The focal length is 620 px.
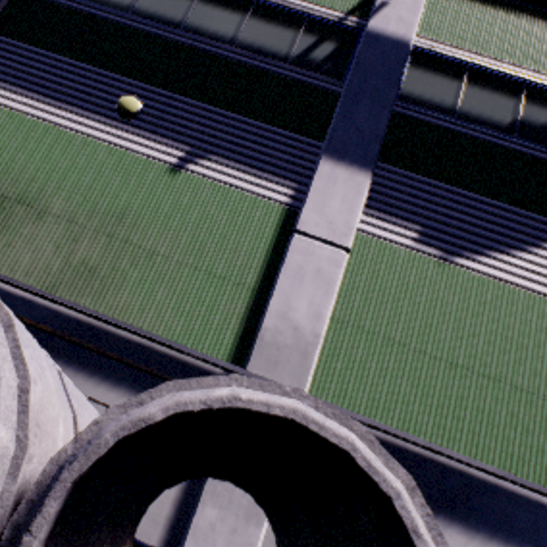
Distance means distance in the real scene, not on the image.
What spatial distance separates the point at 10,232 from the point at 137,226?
211 cm

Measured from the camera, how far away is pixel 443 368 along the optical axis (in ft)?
32.8

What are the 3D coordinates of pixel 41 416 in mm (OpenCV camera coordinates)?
(-1218, 731, 3228)

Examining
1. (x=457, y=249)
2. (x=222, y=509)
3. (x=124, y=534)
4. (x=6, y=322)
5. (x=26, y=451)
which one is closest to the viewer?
(x=26, y=451)

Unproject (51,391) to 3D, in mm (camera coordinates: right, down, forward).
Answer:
(-1285, 662, 3541)

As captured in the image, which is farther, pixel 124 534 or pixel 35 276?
pixel 35 276

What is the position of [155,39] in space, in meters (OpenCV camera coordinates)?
(-2.37, -4.69, 11.65)

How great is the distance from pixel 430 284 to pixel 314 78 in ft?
14.8

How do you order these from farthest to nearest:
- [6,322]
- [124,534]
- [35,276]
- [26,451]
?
[35,276] > [124,534] > [6,322] > [26,451]

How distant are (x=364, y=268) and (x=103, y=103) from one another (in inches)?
221

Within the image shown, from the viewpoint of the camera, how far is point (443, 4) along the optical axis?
42.0 ft

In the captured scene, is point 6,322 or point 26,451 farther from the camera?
point 6,322

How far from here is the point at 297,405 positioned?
306cm

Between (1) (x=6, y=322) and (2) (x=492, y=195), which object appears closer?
(1) (x=6, y=322)

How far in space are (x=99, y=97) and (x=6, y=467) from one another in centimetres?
940

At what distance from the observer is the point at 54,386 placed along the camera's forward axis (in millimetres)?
3789

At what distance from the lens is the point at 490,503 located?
9410 millimetres

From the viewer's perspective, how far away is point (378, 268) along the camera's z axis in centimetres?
1047

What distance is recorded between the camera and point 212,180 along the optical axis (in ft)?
35.1

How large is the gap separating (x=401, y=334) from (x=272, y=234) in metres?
2.60

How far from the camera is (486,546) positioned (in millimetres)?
9213

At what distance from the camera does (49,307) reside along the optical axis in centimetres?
955

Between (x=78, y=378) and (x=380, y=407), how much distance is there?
4531 millimetres
